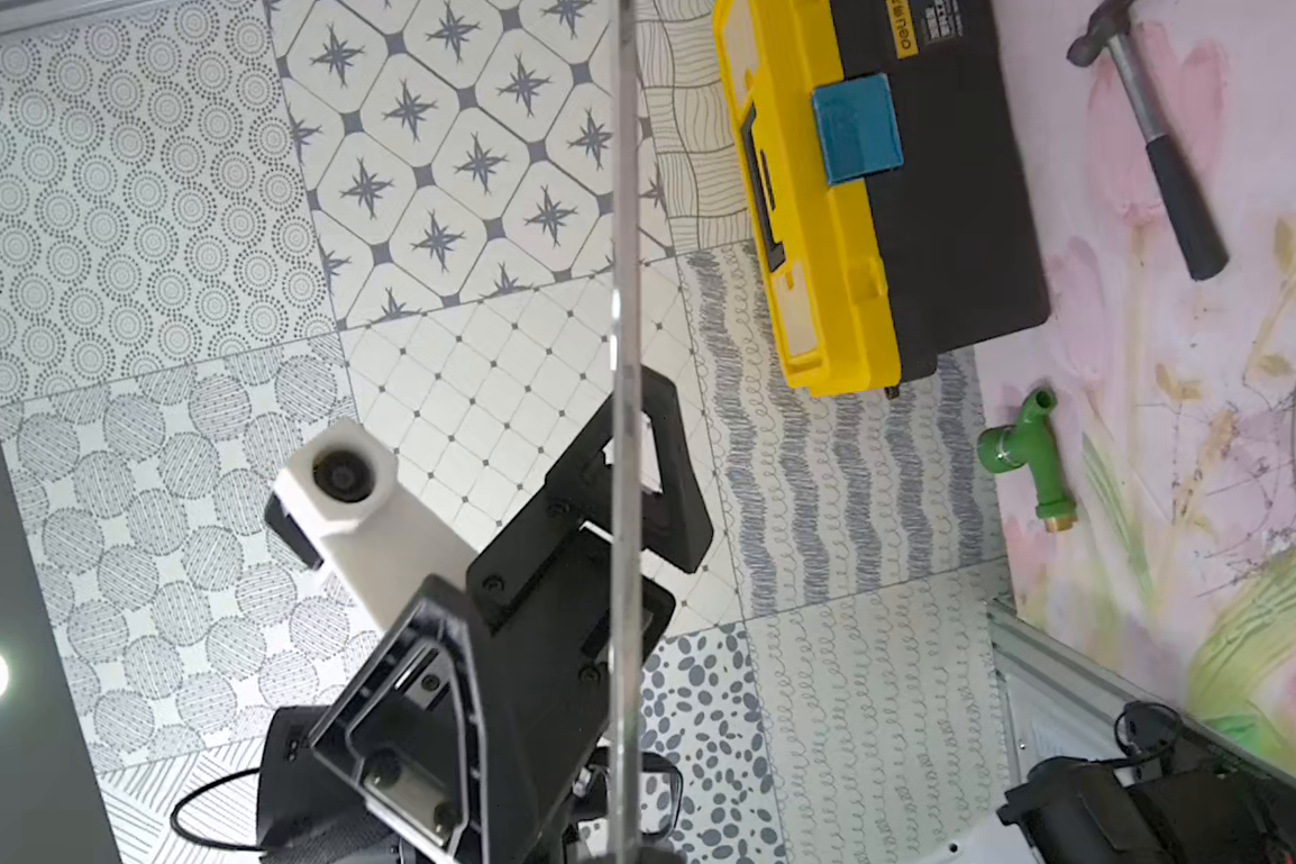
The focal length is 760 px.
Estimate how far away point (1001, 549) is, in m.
0.801
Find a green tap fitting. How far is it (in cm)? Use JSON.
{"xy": [1010, 446], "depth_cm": 64.0}
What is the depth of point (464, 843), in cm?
20.1
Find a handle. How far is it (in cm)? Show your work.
Location: (1197, 236)
Opposite edges: (1158, 136), (1213, 276)
Apparent span = sqrt((1213 - 1158)**2 + (276 - 136)**2) = 150 px
Actual span ~ 8.3 cm
Depth = focal length * actual span / apparent span = 760 * 8.3 / 150 = 42.1 cm
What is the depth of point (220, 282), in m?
0.732
